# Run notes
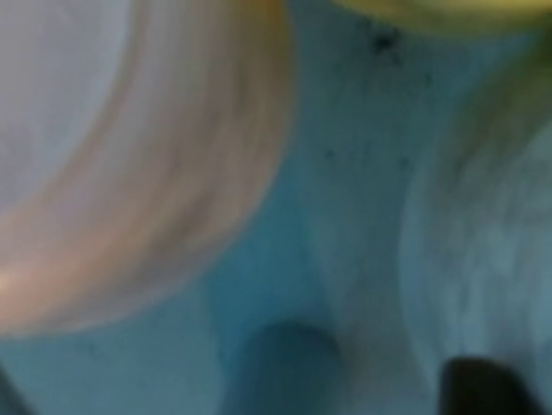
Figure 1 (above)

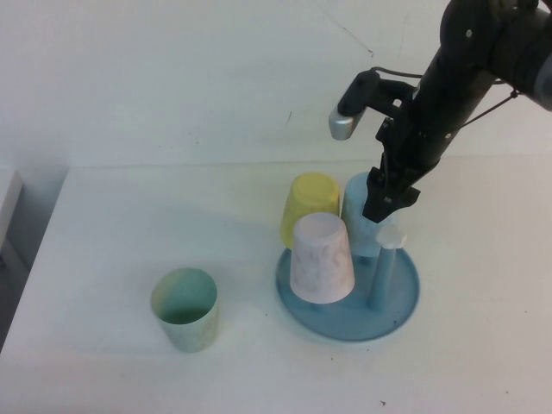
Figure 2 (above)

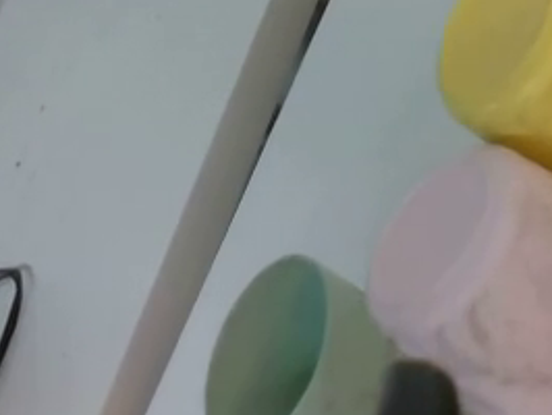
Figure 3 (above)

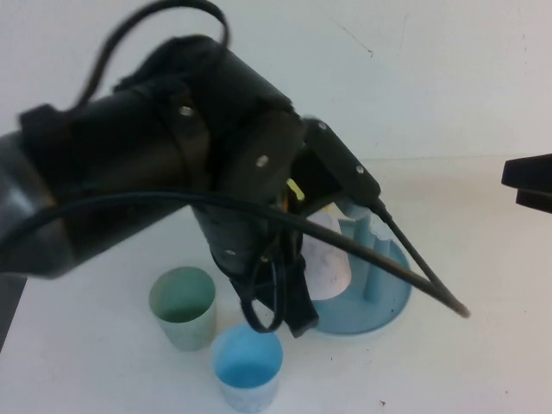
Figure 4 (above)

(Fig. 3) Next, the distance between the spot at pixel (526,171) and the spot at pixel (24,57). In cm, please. ~98.4 cm
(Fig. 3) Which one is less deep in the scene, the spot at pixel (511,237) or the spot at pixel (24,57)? the spot at pixel (511,237)
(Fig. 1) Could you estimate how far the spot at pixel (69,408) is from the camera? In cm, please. ~25.9 cm
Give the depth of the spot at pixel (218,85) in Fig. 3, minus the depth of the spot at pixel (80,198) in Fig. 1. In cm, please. 73.6 cm
